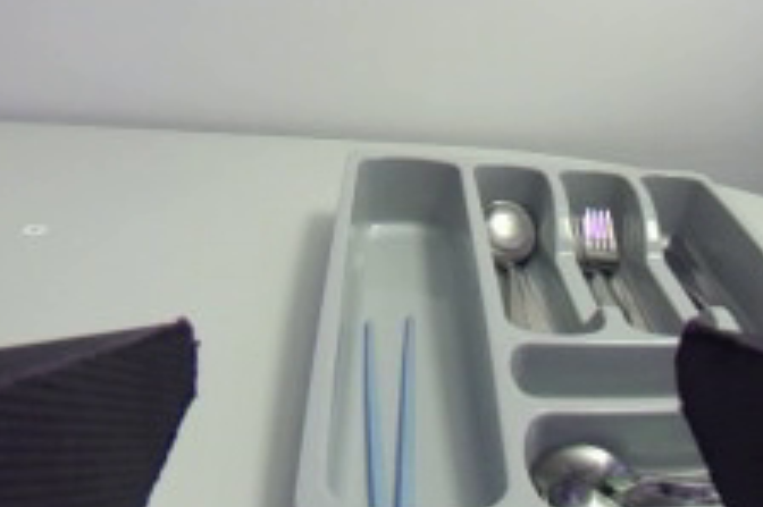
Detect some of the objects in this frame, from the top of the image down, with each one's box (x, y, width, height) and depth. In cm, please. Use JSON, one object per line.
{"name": "metal spoon", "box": [484, 201, 54, 126], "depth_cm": 55.8}
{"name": "metal fork", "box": [576, 208, 68, 119], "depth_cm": 56.8}

